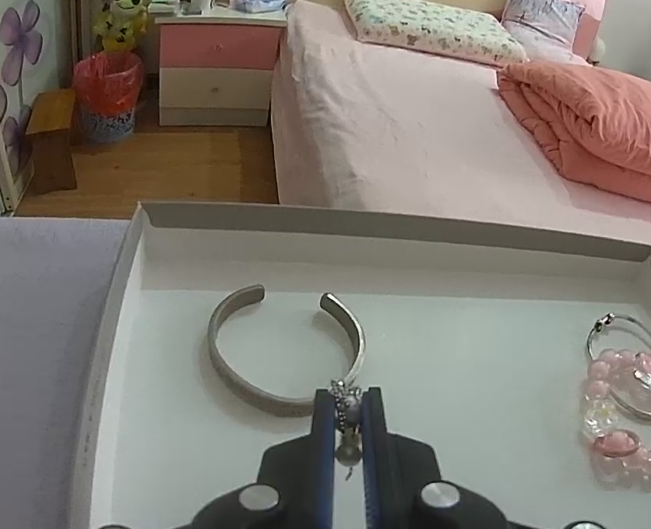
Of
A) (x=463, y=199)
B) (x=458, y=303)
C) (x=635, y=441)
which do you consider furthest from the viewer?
(x=463, y=199)

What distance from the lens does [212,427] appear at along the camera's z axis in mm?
174

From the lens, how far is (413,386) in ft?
0.668

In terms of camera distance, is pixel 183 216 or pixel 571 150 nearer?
pixel 183 216

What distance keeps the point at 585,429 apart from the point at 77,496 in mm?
217

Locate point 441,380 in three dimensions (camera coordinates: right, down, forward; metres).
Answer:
(0.053, 0.052, 0.208)

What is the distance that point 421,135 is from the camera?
106.0 centimetres

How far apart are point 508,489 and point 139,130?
1.831m

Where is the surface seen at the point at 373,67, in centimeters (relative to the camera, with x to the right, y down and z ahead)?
(13.6, -58.3, 132.5)

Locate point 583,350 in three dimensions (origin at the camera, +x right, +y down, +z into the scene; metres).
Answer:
(0.143, 0.047, 0.235)

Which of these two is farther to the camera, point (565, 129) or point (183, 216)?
point (565, 129)

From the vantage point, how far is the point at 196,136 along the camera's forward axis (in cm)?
172.5

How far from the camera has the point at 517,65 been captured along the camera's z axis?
1288mm

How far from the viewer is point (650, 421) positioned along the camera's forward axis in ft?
0.673

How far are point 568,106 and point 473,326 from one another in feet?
3.564

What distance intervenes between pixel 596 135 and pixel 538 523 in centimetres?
104.1

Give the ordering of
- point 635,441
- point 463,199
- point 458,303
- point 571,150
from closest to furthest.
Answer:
point 635,441
point 458,303
point 463,199
point 571,150

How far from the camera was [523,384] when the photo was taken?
0.213 metres

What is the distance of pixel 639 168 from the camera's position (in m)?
0.998

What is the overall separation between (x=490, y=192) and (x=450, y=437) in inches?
32.94

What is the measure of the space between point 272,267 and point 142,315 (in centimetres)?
6.8

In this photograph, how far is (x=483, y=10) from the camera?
183.1cm
